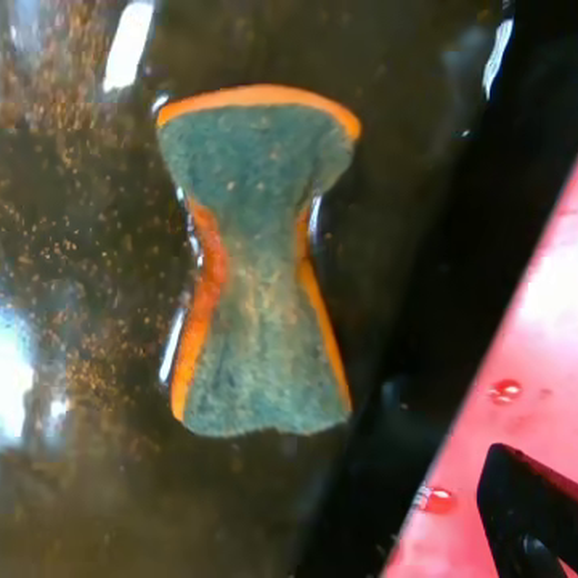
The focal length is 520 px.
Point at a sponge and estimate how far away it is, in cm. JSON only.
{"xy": [257, 264], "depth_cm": 13.8}
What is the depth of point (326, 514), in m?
0.19
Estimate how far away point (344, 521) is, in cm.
18.0
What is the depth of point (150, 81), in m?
0.14
